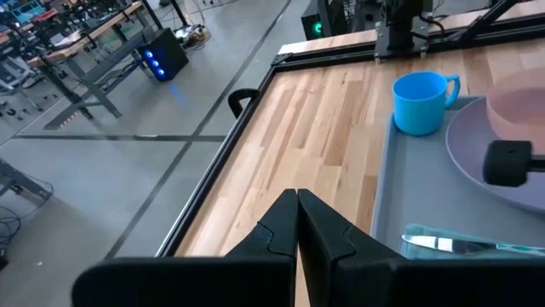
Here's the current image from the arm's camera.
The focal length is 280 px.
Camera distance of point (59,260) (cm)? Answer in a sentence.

The distance from the camera to point (59,260) is 189.1 cm.

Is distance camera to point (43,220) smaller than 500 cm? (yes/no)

yes

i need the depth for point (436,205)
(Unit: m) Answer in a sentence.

The z-distance from the camera to point (436,205) is 0.416 m.

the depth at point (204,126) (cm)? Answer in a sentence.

Point (204,126) is at a depth of 245.2 cm.

